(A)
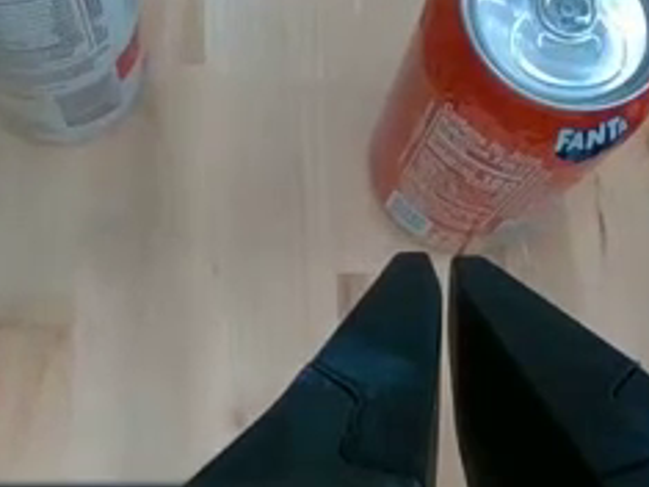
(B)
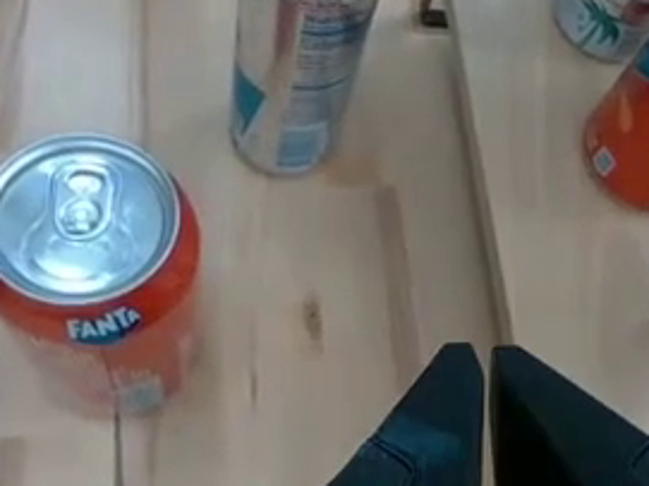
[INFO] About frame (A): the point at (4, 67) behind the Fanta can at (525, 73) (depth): 5.1 cm.
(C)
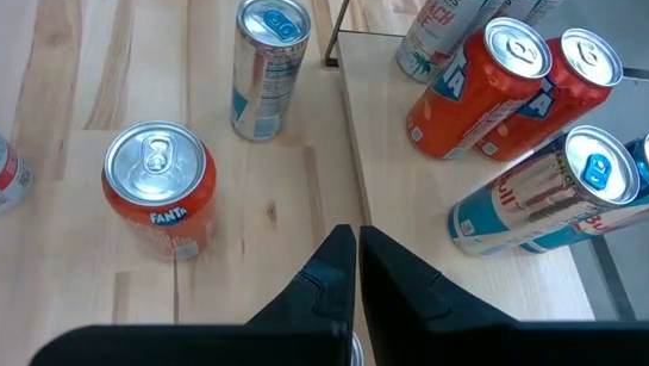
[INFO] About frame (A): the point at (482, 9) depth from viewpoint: 21.0 cm.
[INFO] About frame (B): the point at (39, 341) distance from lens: 23.7 cm.
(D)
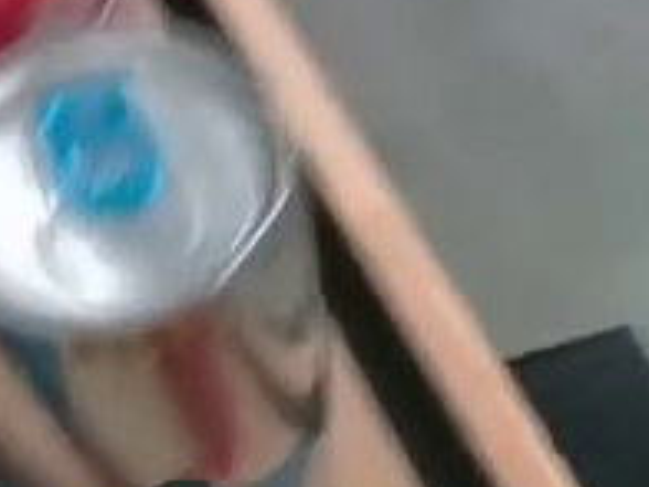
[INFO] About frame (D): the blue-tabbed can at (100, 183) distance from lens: 15.9 cm.
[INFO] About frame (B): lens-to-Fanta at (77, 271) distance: 22.5 cm.
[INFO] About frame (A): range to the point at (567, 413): 6.8 cm.
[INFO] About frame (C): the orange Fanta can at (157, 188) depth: 21.6 cm.
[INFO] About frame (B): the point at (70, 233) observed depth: 22.9 cm.
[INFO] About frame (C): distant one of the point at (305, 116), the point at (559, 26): The point at (559, 26).
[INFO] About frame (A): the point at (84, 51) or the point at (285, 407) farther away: The point at (84, 51).
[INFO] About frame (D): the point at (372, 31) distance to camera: 152.7 cm.
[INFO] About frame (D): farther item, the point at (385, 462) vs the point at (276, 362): The point at (385, 462).
